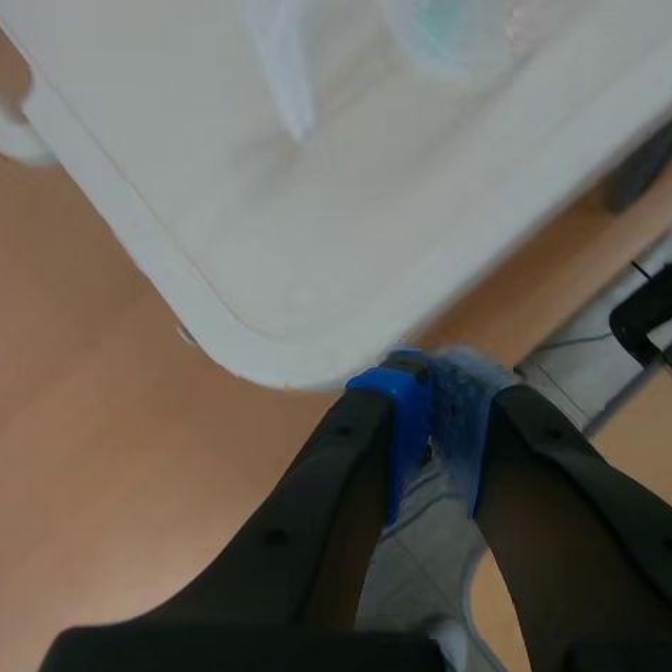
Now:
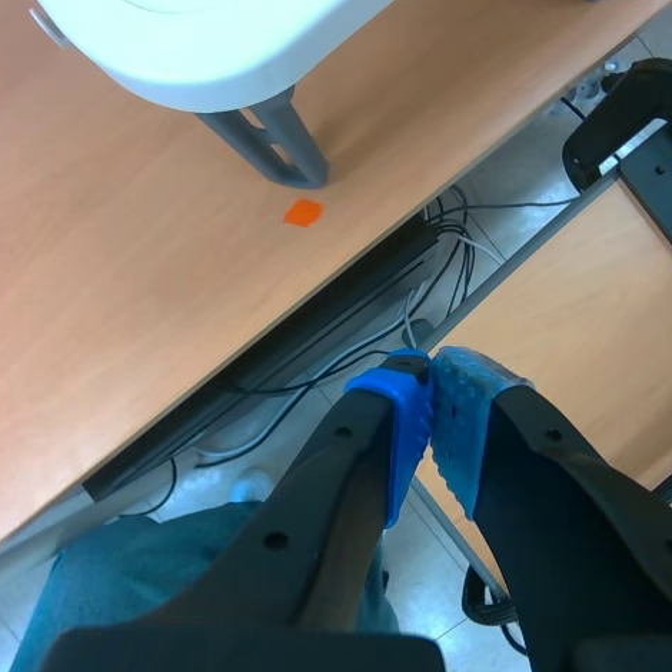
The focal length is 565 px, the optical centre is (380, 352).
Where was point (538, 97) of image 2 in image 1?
[583, 295]
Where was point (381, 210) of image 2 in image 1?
hidden
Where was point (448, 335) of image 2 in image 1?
hidden
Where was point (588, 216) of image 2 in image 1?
[641, 401]
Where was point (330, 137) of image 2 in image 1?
hidden
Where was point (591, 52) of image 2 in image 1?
[626, 253]
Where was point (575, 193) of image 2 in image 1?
hidden
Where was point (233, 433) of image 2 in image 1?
hidden
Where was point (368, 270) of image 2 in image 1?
hidden
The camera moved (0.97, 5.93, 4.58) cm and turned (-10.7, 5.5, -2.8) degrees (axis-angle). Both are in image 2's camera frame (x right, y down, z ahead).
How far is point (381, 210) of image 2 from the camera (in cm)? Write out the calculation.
In image 1: hidden, so can't triangulate
Estimated depth ≈ 41.0 cm
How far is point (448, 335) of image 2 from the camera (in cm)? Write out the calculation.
In image 1: hidden, so can't triangulate
Estimated depth ≈ 39.6 cm
